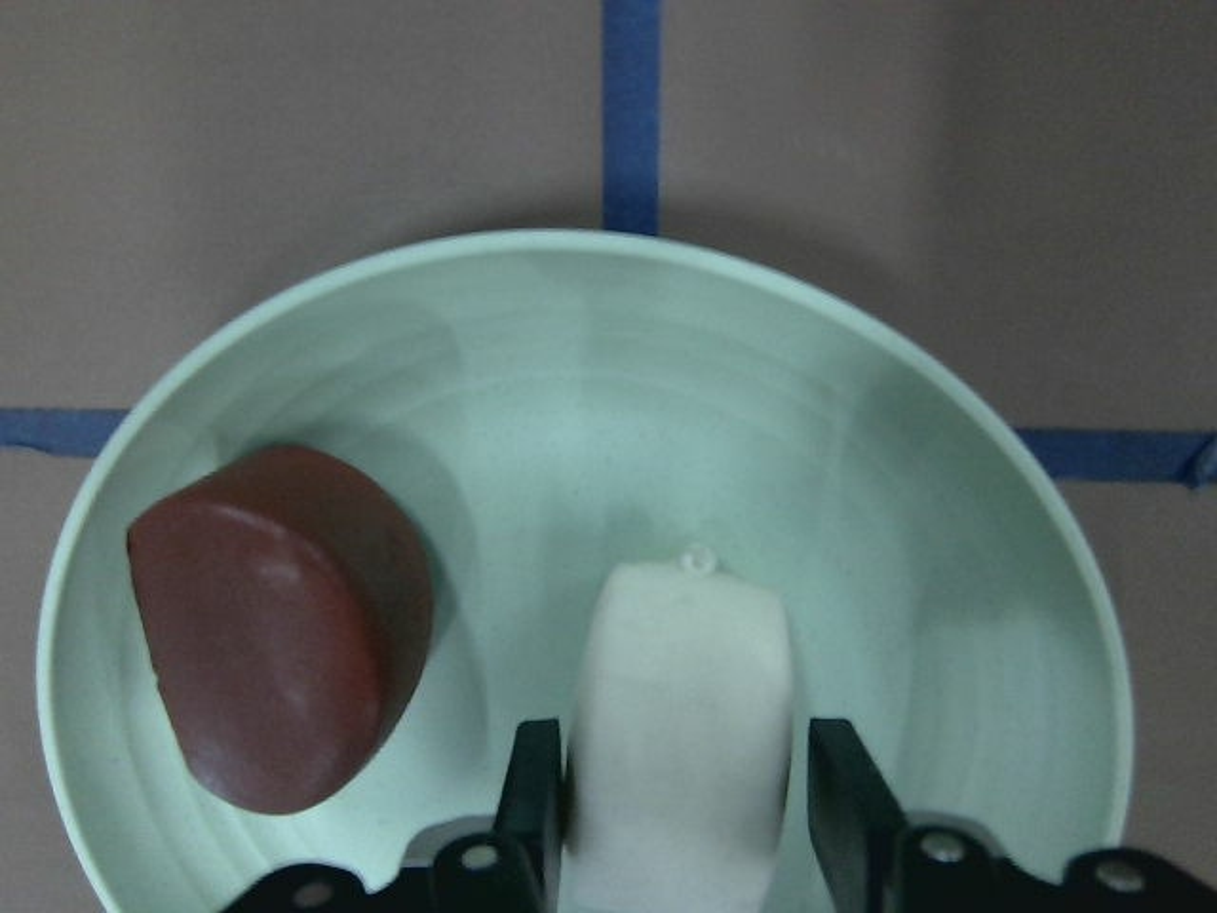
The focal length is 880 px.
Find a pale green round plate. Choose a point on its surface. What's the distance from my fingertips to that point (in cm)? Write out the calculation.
Where the fingertips would meet: pixel (682, 776), depth ≈ 16.0 cm
Pale green round plate: pixel (577, 404), depth ≈ 16.3 cm
Forward = object depth − fingertip depth = 16.3 − 16.0 = 0.3 cm
Right of the fingertips ≈ -1.9 cm
Down from the fingertips ≈ -6.8 cm
Distance = √(forward² + right² + down²) = √(0.3² + (-1.9)² + (-6.8)²) = 7.1 cm
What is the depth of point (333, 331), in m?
0.149
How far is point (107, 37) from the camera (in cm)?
15.7
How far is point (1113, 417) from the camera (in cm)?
16.1
